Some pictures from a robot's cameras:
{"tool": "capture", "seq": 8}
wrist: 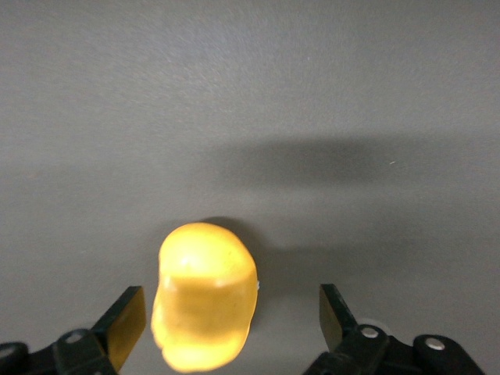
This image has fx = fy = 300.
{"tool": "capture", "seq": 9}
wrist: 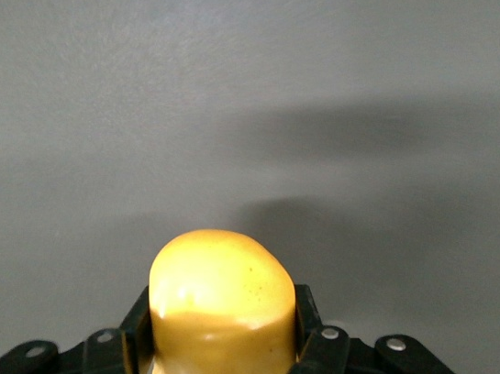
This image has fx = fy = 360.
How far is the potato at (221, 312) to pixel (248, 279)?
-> 0.016 metres
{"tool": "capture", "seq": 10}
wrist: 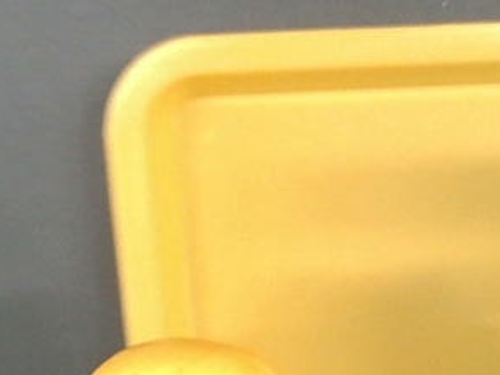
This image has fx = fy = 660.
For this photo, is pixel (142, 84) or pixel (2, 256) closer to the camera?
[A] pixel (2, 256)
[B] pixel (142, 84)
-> B
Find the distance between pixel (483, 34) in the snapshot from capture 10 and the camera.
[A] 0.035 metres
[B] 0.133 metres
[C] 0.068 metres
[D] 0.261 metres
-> D
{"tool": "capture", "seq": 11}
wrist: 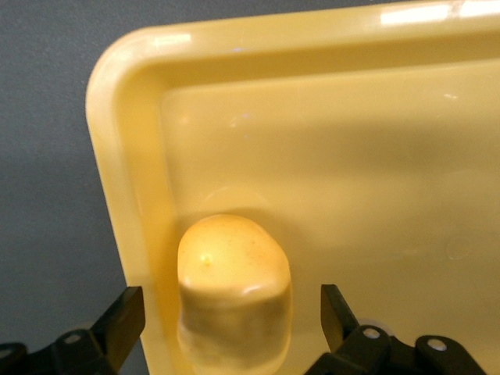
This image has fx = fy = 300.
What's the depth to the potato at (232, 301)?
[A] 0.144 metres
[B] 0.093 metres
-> A
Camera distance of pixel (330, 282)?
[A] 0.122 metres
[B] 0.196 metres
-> B
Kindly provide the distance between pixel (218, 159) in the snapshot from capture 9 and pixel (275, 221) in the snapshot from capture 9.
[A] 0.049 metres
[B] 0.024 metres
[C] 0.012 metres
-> A
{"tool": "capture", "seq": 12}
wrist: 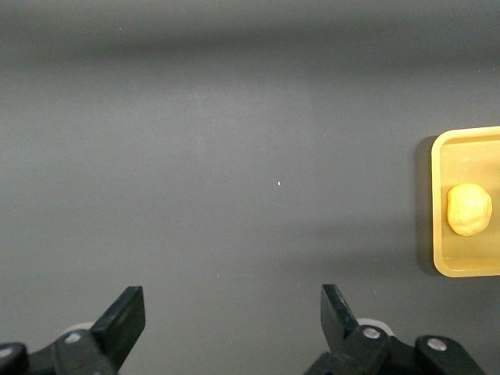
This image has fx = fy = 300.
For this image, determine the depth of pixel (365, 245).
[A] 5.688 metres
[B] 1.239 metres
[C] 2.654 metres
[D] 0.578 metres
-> D
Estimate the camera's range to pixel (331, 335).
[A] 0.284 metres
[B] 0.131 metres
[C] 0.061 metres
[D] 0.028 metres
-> B
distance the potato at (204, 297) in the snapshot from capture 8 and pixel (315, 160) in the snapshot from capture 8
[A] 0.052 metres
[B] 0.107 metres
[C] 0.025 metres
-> B
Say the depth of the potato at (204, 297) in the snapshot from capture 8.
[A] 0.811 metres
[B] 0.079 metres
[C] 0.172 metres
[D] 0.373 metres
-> C
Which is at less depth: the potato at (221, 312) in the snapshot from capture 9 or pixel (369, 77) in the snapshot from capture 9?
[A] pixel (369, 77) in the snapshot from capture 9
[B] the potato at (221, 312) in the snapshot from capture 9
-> B
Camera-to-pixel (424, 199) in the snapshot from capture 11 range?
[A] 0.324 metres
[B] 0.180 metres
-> B
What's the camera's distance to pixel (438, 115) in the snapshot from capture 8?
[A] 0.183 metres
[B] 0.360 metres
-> A
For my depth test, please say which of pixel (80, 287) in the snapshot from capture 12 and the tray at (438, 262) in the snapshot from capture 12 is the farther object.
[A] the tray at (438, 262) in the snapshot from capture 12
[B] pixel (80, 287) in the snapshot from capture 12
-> B
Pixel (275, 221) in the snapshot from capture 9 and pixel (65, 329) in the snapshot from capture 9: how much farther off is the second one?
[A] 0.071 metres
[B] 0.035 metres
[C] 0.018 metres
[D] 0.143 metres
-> B
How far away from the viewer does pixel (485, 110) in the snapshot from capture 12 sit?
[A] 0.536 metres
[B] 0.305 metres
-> A
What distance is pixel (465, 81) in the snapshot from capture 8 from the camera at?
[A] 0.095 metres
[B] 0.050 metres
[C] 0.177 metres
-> C
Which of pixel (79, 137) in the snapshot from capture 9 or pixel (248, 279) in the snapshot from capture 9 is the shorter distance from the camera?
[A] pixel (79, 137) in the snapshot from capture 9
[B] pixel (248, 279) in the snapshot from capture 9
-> B
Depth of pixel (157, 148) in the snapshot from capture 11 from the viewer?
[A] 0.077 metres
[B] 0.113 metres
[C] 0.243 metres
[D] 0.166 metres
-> D
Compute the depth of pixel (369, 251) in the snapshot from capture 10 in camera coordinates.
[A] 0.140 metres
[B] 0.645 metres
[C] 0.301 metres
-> C
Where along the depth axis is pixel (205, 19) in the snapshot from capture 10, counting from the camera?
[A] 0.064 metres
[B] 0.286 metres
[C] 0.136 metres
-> B
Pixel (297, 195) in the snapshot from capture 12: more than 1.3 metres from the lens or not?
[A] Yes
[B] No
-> B
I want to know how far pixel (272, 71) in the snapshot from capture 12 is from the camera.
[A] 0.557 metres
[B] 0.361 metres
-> A
